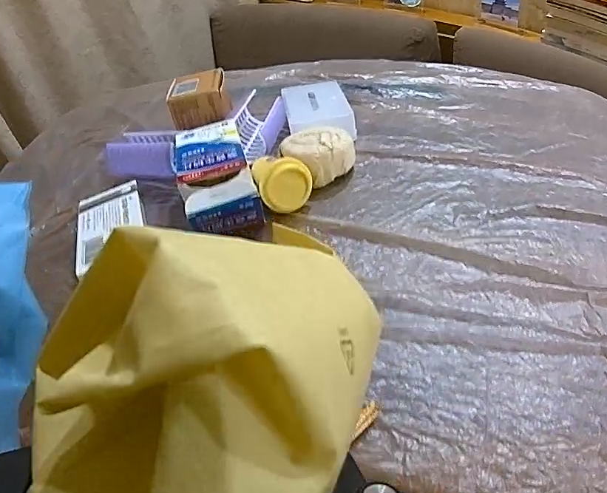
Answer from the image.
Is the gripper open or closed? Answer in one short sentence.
It can't be told, because the large yellow item in front hides the jaws.
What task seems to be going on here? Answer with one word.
Bagging
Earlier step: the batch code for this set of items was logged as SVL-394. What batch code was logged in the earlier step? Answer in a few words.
Batch code SVL-394
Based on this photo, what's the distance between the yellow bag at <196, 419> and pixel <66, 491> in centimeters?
around 3.0 cm
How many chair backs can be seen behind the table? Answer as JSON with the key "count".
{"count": 2}
